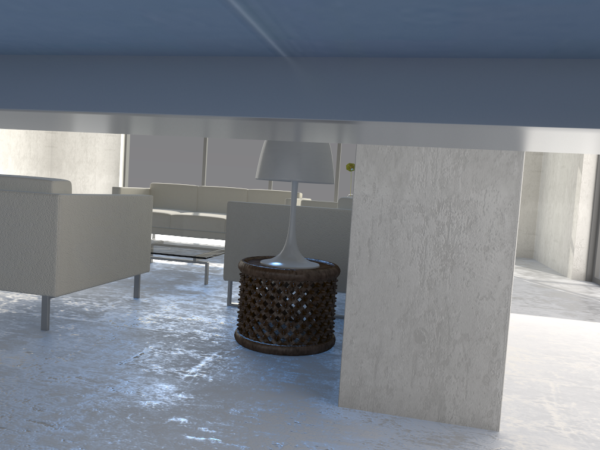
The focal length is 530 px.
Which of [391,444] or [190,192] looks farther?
[190,192]

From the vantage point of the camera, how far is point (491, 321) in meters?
1.55

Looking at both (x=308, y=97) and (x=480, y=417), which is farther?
(x=480, y=417)

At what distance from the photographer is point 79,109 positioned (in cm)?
34

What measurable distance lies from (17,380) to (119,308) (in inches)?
40.8

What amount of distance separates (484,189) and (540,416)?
2.54ft

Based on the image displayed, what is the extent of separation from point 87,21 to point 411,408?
1.58m

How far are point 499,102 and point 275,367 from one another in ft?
6.01

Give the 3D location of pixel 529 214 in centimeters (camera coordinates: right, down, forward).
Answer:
(289, -13, 664)

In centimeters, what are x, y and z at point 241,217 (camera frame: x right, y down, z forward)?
(-32, -4, 287)

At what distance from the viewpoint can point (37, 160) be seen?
789cm

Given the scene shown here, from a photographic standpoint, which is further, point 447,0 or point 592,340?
point 592,340

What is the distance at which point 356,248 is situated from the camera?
1.63 metres

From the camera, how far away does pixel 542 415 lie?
1.71 meters

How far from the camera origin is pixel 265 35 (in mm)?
266

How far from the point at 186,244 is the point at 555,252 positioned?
388 cm

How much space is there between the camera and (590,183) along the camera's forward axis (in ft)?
16.0

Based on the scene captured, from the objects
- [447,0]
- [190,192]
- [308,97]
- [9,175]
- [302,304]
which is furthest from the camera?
[190,192]

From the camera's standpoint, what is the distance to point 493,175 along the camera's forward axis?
5.02 ft

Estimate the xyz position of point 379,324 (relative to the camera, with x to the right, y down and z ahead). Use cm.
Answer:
(24, 31, 163)

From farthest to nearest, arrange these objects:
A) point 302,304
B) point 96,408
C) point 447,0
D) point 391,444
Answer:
point 302,304, point 96,408, point 391,444, point 447,0

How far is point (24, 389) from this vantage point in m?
1.65

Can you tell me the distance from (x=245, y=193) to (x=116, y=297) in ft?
8.98
